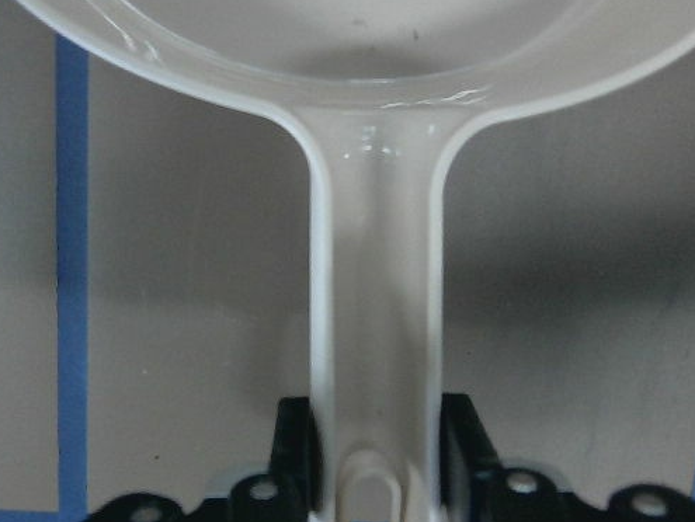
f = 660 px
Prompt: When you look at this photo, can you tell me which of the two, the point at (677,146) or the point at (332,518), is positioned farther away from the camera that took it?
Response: The point at (677,146)

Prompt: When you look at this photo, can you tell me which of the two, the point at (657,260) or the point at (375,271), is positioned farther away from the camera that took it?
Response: The point at (657,260)

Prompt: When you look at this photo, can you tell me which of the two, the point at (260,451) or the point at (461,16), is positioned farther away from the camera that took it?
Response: The point at (260,451)

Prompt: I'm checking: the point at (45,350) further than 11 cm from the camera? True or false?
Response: True

